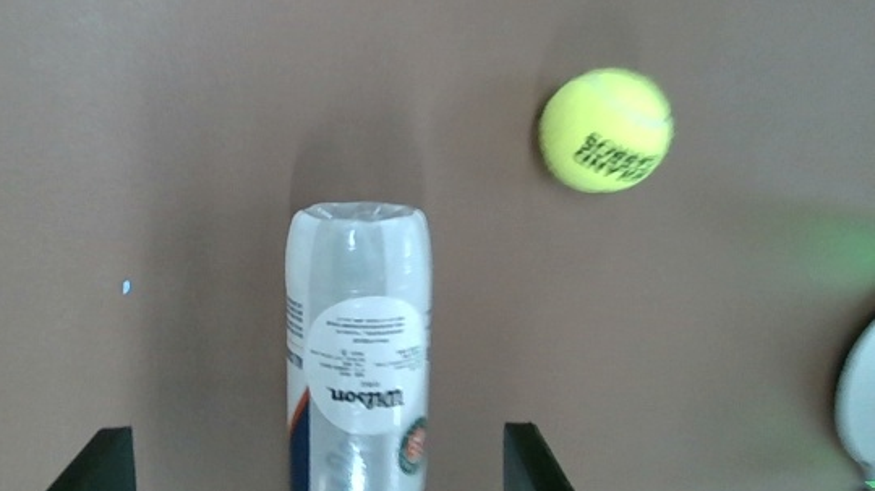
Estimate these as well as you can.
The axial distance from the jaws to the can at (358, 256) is 13.3 centimetres.
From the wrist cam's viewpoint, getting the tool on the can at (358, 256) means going up.
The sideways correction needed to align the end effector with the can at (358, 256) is 1.1 centimetres right.
